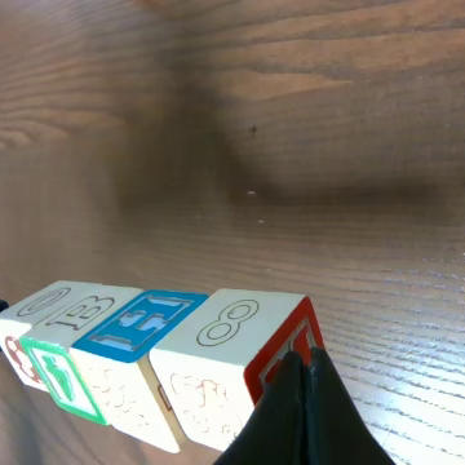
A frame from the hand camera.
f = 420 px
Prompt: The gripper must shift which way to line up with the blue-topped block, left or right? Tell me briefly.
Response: Left, as far as I can tell.

